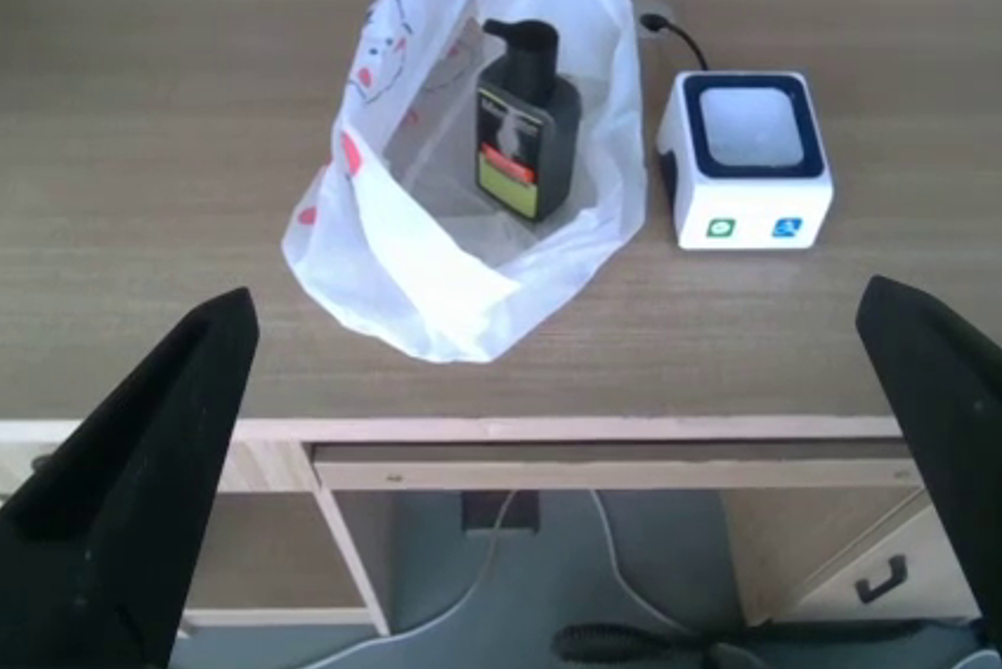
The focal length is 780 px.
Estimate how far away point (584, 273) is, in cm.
46.4
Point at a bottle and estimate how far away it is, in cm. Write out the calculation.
Position in the image: (523, 128)
Opposite edges: (528, 20), (528, 223)
Size in the image = 223 - 20 = 203 px
Real size ≈ 12.8 cm
Distance = focal length · real size / size in the image = 780 · 12.8 / 203 = 49.2 cm
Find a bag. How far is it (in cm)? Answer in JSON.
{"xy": [436, 258], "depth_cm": 39.5}
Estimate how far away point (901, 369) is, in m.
0.116
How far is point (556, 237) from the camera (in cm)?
41.2
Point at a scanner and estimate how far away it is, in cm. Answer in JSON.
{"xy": [750, 159], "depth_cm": 47.9}
